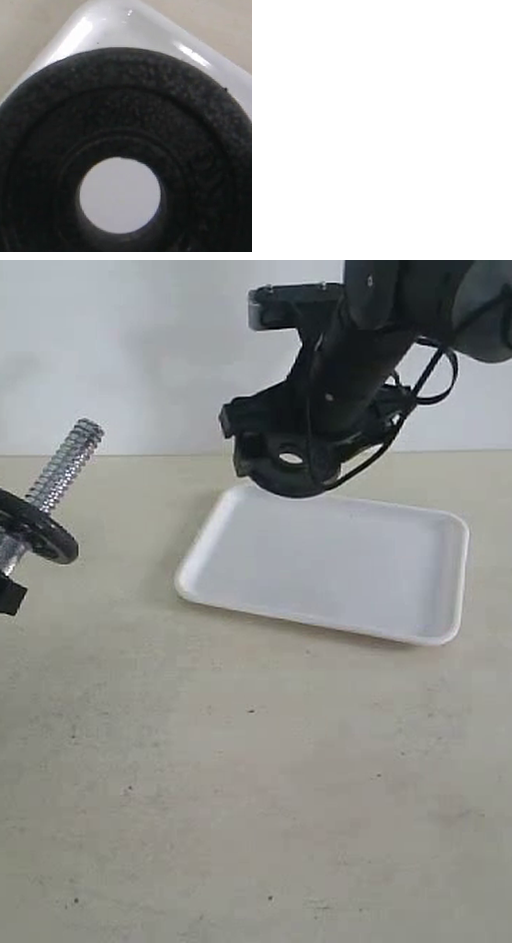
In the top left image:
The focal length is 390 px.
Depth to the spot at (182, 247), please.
approx. 107 mm
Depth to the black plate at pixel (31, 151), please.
approx. 104 mm
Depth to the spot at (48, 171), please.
approx. 105 mm
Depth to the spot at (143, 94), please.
approx. 105 mm
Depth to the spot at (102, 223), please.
approx. 235 mm
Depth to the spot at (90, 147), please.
approx. 106 mm
